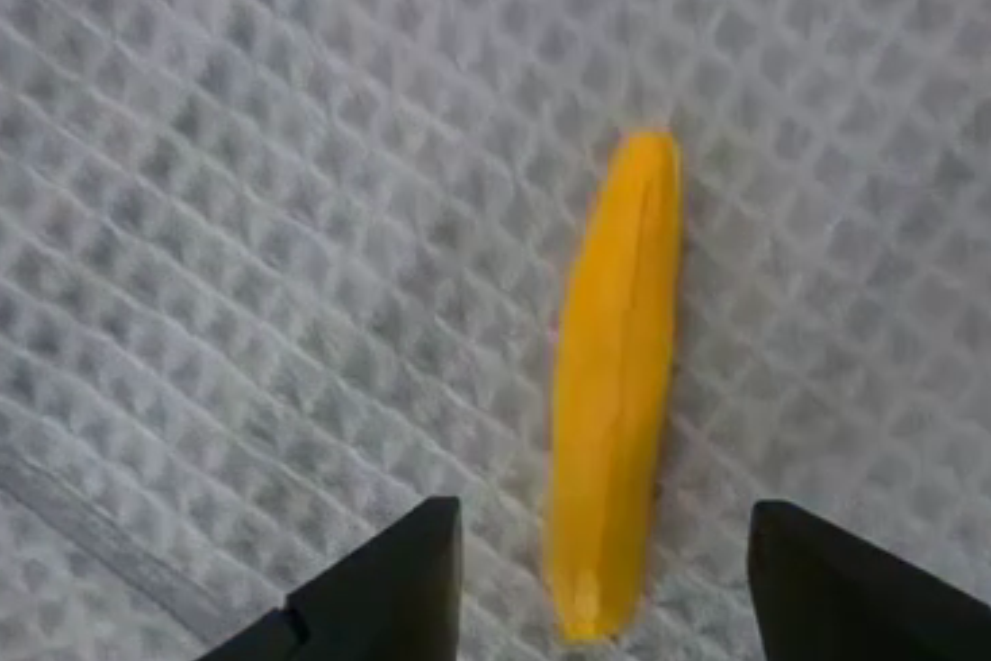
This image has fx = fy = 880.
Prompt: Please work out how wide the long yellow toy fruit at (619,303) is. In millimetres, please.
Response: About 14 mm.

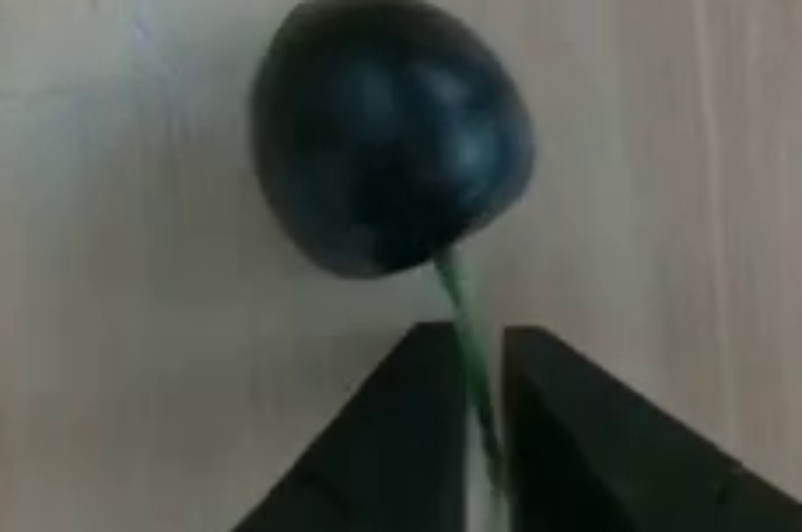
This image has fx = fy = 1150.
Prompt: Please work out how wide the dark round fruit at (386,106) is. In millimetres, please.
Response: About 24 mm.

